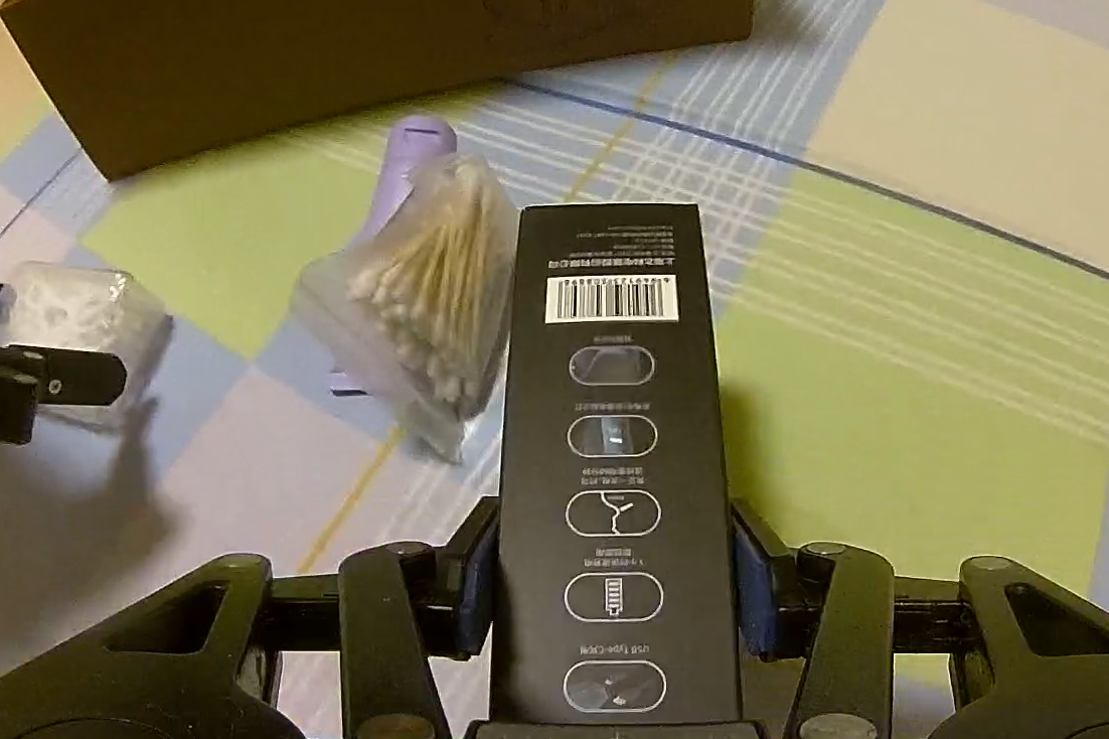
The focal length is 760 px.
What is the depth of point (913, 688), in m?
0.166
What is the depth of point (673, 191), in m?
0.283
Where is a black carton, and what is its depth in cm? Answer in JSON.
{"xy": [615, 626], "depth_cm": 10.4}
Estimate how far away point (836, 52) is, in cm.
32.4
